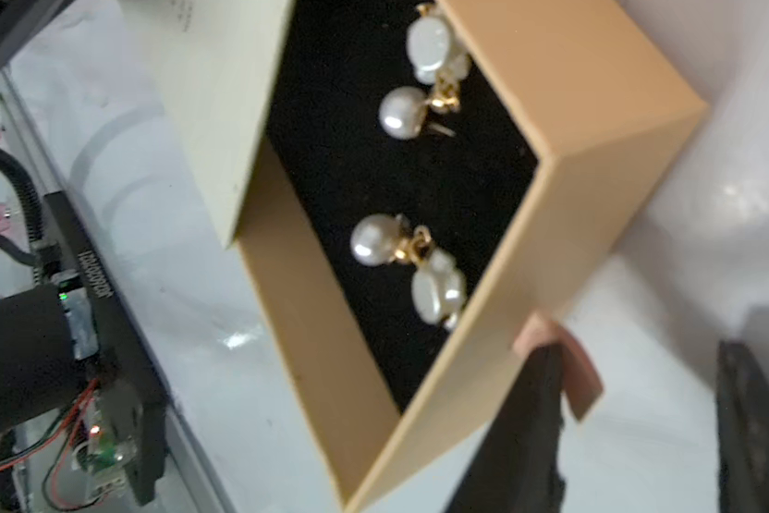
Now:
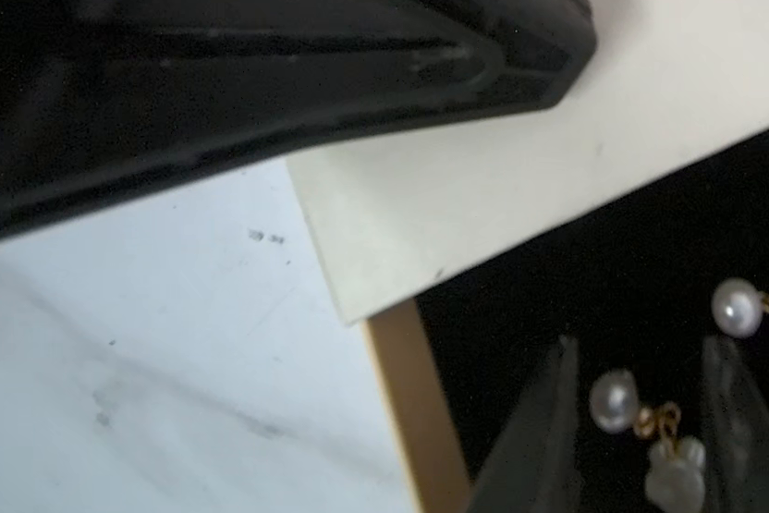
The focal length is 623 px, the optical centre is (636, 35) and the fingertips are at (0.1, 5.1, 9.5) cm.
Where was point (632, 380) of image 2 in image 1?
[391, 220]
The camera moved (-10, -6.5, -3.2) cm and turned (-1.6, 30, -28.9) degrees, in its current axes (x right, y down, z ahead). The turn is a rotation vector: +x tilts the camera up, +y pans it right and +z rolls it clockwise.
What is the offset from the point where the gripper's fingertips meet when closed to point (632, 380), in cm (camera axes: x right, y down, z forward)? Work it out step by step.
Match in image 1: (391, 220)
Lens distortion: small
Corrected for the turn = (391, 220) rotated by (1.6, -30, 28.9) degrees = (-234, -32)
Disparity in x = -234 − 632 = -866 px
Pixels from centre = -234 − 636 = -870 px
Depth = (focal length × move right − pixels from centre × move ahead) ÷ disparity = (623 × (-10) − (-870) × (-3.2)) ÷ (-866) = (-6230 − 2784) ÷ (-866) = -9014 ÷ (-866) = 10.4 cm
Right of the camera ≈ -0.1 cm
Down from the camera ≈ 5.4 cm
From the fingertips = (right, down, depth) − fingertips = (-0.1, 5.4, 10.4) − (0.1, 5.1, 9.5) = (-0.2, 0.3, 0.9) cm
Between the fingers? maybe
